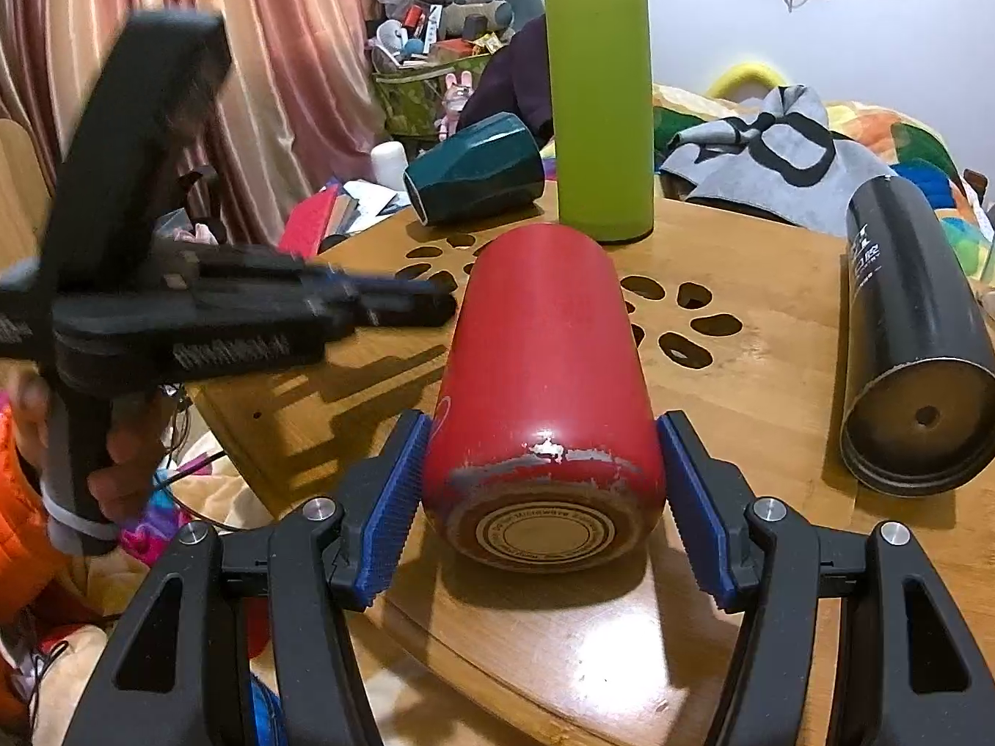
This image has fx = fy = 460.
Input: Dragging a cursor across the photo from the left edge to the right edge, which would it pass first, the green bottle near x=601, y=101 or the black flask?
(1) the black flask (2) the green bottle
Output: (2) the green bottle
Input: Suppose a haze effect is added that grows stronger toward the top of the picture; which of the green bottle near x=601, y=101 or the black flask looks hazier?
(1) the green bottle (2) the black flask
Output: (1) the green bottle
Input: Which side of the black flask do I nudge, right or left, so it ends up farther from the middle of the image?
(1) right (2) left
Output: (2) left
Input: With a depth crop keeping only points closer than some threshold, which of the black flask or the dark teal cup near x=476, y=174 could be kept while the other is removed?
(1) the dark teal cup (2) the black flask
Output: (2) the black flask
